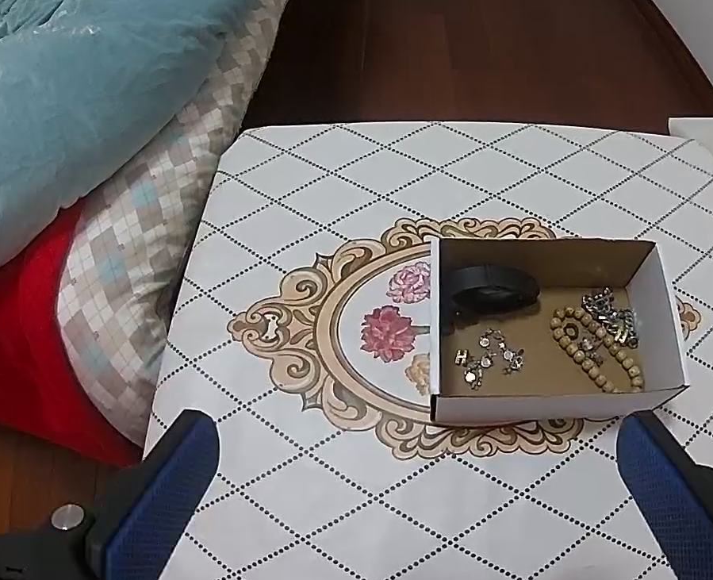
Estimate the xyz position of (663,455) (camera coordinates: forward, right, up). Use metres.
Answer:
(0.083, 0.063, -0.035)

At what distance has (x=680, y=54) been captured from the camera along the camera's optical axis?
3.700 ft

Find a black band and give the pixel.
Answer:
(488, 285)

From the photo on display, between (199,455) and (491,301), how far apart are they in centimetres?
30.9

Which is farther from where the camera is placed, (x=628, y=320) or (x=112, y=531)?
(x=628, y=320)

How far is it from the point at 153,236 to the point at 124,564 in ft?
1.483

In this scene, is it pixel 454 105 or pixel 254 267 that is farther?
pixel 454 105

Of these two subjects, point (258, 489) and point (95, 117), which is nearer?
point (258, 489)

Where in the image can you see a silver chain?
(611,318)

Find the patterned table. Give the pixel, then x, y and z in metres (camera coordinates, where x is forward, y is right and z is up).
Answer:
(411, 511), at (0.328, 0.036, -0.162)

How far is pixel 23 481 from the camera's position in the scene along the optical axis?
81.4 centimetres

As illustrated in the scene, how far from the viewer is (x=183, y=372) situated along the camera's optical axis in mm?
400

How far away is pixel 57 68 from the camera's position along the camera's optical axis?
1.316 feet

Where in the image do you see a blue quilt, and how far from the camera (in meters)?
(38, 51), 0.403 meters

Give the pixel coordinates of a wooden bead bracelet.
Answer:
[584,351]

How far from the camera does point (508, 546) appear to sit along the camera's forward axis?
1.001 feet

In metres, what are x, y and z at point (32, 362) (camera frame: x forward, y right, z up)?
(0.423, -0.341, -0.078)

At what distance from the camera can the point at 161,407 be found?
1.271ft

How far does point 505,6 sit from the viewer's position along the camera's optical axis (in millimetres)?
1370

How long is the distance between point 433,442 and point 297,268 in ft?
0.634

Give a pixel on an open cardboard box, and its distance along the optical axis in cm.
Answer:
(660, 301), 31.8 cm

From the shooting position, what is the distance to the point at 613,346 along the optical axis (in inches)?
13.99

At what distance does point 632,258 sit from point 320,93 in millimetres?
1065
